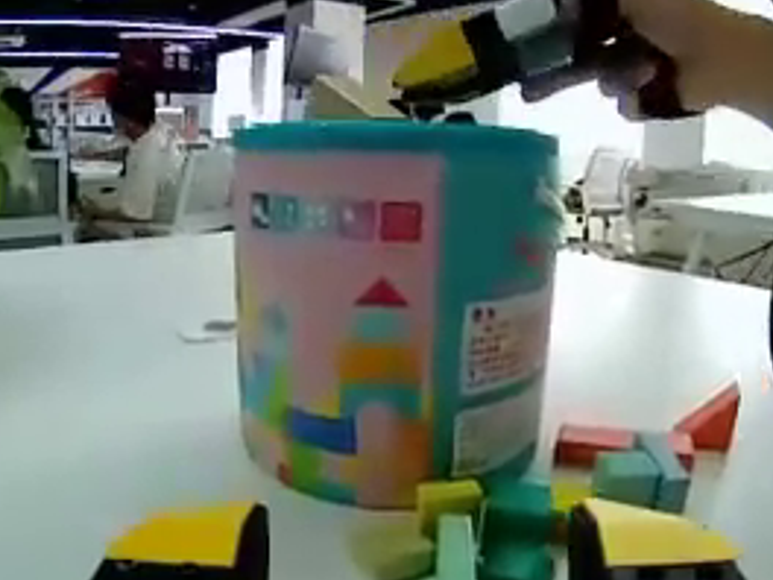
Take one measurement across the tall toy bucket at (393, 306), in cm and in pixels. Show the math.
Physical span ≈ 17.2 cm
Edge pixels: (238, 313), (551, 313)
Span in pixels = 551 - 238 = 313 px
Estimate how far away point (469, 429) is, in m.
0.313
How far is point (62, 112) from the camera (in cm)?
555.4
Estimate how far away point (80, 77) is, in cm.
598.6
